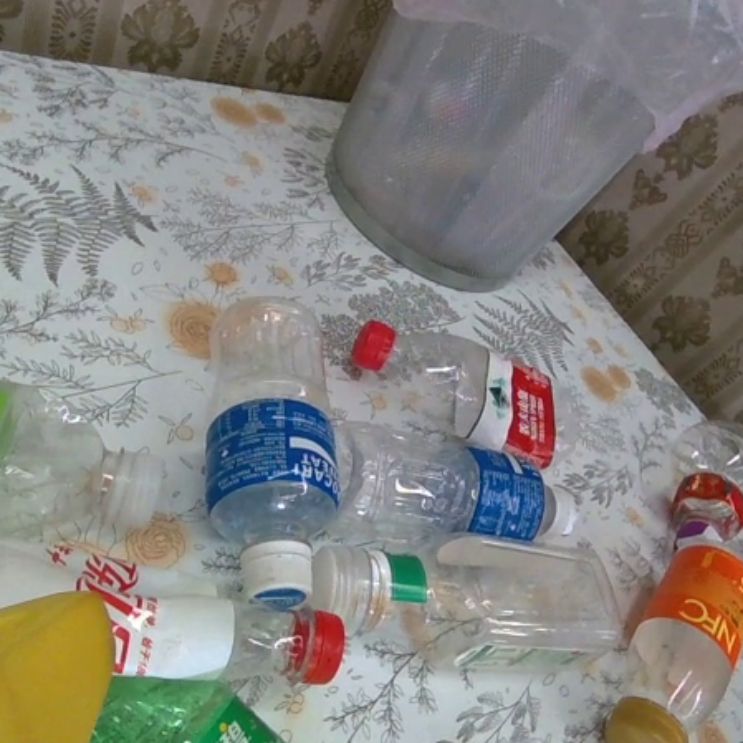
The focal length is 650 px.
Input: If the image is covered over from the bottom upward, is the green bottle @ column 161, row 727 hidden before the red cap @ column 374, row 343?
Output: yes
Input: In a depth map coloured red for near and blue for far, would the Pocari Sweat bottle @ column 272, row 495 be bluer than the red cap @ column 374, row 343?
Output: no
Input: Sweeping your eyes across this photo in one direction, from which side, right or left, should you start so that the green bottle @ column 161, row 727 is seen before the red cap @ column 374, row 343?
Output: left
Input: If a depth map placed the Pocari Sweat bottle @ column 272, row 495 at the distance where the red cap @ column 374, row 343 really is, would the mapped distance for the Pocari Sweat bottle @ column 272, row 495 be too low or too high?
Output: too high
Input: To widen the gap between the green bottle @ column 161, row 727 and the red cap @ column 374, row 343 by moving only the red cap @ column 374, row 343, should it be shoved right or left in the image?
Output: right
